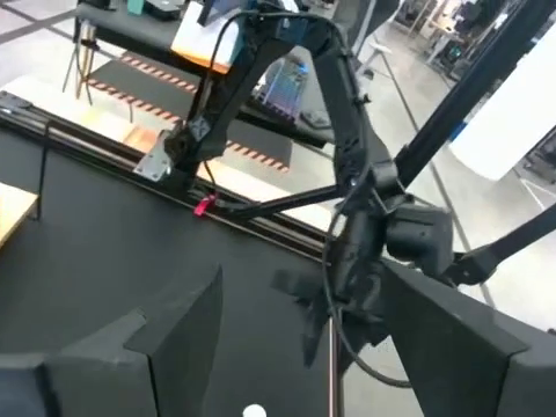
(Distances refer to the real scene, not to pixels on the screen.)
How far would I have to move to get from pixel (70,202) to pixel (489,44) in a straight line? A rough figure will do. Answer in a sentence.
I get 68cm.

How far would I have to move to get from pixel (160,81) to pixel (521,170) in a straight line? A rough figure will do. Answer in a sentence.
I get 459cm.

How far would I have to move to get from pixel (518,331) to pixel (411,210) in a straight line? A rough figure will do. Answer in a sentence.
I get 38cm.

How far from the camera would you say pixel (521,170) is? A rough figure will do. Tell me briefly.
Around 490cm.

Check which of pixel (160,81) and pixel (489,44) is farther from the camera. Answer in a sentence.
It's pixel (160,81).

